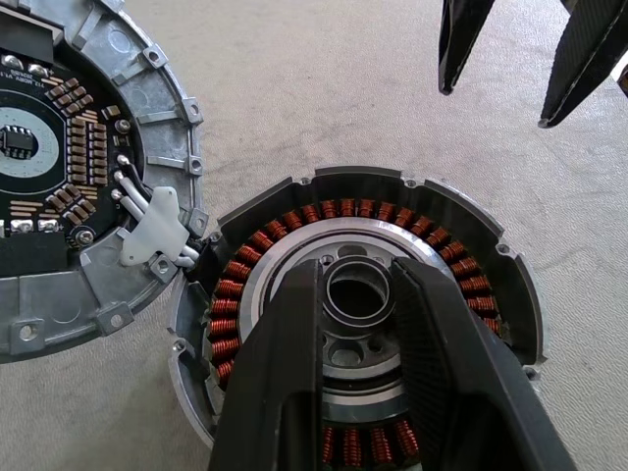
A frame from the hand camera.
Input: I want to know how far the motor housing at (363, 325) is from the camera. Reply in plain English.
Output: It's roughly 0.10 metres from the lens.
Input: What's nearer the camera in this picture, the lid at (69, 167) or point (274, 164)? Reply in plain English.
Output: The lid at (69, 167).
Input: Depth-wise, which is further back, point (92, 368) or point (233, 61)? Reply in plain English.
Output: It would be point (233, 61).
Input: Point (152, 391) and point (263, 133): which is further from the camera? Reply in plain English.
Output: Point (263, 133), I'd say.
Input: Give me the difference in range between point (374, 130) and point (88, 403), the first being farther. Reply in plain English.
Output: Point (374, 130) sits 0.07 metres further back.
